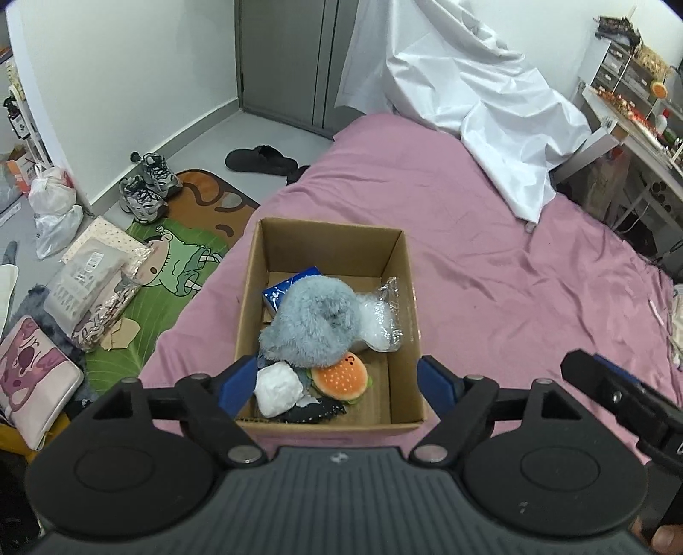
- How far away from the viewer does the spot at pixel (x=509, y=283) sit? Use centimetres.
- 41.9 cm
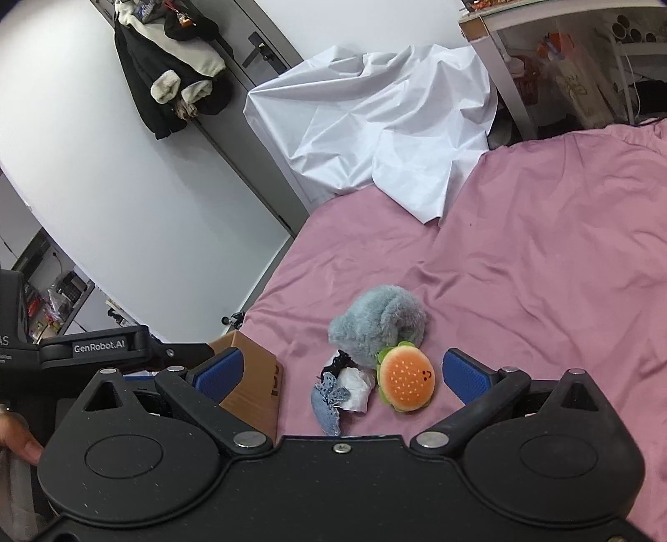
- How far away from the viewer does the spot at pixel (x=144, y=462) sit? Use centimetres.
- 4.2 cm
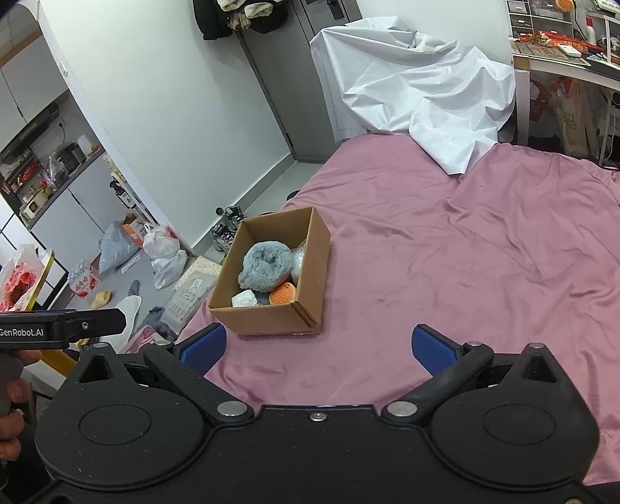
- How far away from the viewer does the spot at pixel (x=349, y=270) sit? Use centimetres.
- 49.7 cm
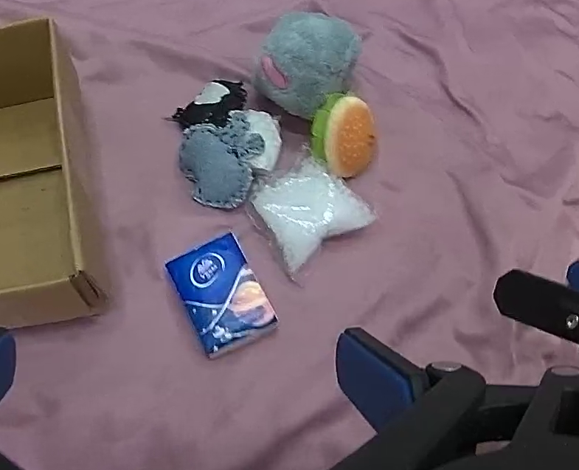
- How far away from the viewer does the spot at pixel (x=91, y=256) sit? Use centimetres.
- 31.8 cm
